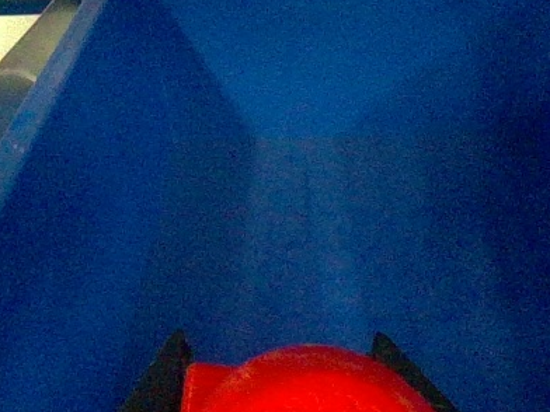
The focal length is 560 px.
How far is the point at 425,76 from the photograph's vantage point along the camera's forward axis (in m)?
0.47

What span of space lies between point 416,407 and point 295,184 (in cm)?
40.1

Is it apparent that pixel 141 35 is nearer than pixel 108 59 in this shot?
No

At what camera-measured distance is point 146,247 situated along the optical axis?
0.41m

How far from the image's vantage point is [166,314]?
383mm

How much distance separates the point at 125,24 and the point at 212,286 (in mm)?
194

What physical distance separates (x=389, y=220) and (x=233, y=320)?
14.6 cm

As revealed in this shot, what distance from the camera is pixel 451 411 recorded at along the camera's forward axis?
75 millimetres

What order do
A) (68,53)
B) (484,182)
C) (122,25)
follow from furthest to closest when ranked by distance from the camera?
(484,182) → (122,25) → (68,53)

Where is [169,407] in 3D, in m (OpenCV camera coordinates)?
(-0.014, 0.026, 0.072)

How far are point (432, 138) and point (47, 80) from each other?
1.097 ft

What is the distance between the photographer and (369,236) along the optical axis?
1.409 feet

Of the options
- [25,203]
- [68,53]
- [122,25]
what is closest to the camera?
[25,203]

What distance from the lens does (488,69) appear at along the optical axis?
18.20 inches

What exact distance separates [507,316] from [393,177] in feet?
0.48

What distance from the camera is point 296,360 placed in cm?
7.0

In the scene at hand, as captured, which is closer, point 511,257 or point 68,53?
point 68,53

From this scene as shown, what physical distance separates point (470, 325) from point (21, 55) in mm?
533

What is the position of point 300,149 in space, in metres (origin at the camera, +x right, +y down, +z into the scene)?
(0.022, -0.050, 0.497)

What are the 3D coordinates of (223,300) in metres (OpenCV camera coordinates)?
(-0.036, 0.066, 0.390)

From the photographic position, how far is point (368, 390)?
6.7cm

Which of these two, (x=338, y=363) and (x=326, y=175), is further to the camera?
(x=326, y=175)

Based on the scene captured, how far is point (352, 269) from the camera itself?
0.41 meters
